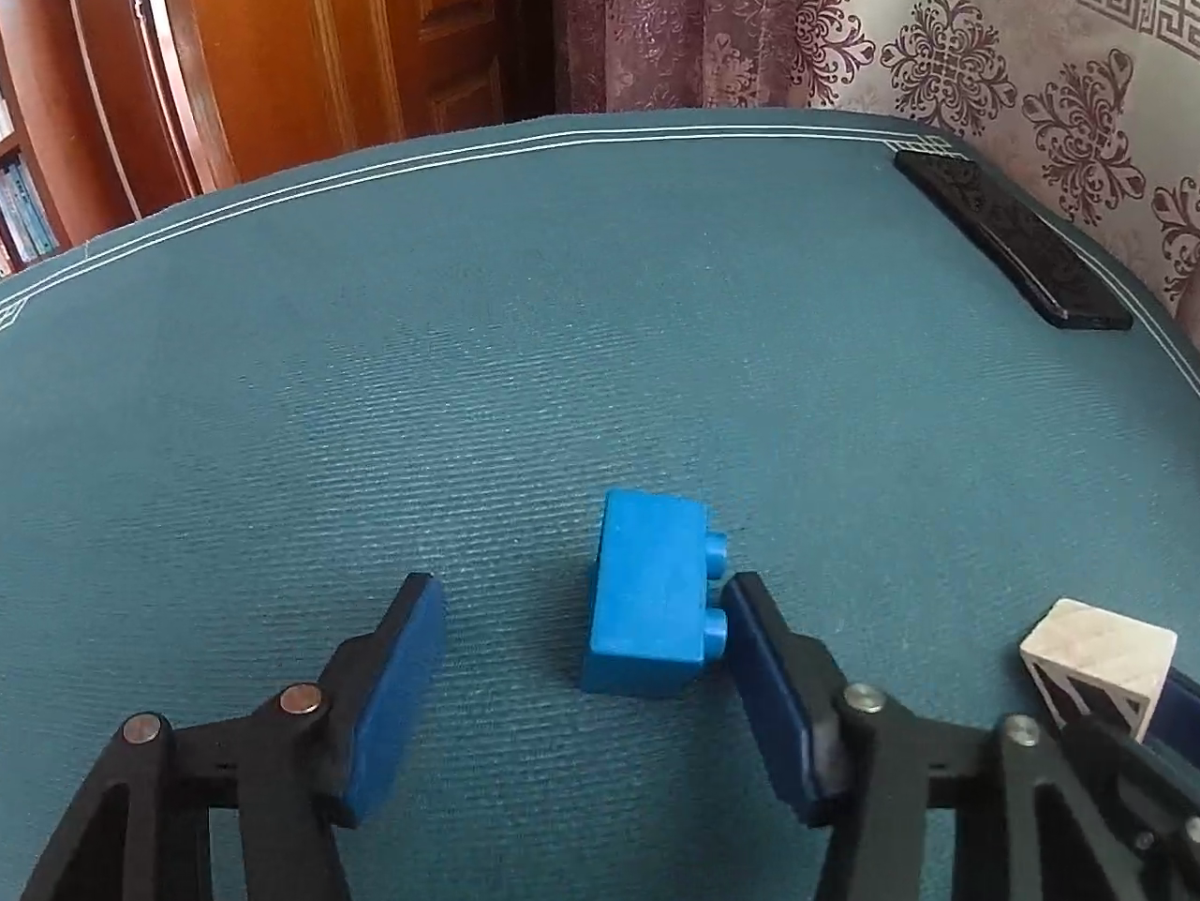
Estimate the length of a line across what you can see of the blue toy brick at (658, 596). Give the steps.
Real size ≈ 1.9 cm
Edges: (592, 589), (707, 602)
Apparent size = √((707 - 592)² + (602 - 589)²) = 116 px
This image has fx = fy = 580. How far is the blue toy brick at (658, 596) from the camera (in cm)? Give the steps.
Depth = focal length · real size / apparent size = 580 · 1.9 / 116 = 9.5 cm
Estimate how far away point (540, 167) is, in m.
0.265
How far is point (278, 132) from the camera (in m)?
0.366
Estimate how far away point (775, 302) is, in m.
0.193
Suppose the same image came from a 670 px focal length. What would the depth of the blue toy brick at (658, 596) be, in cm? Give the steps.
Depth = focal length · real size / apparent size = 670 · 1.9 / 116 = 11.0 cm
